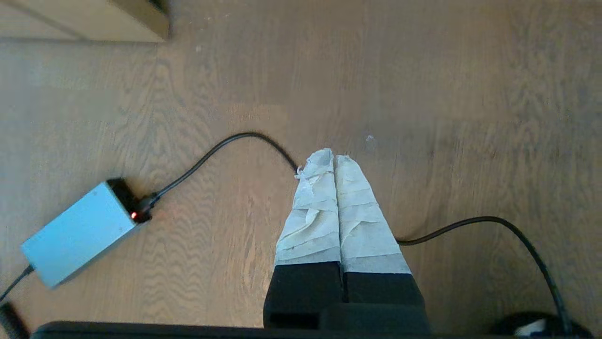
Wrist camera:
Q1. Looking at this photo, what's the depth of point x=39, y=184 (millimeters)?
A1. Approx. 616 millimeters

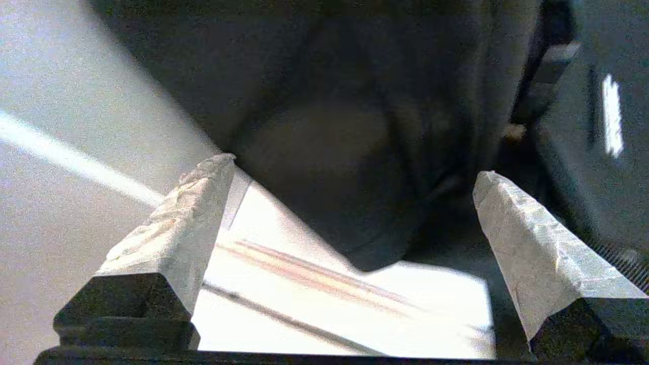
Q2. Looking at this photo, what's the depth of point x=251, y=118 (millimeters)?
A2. Approx. 109 millimeters

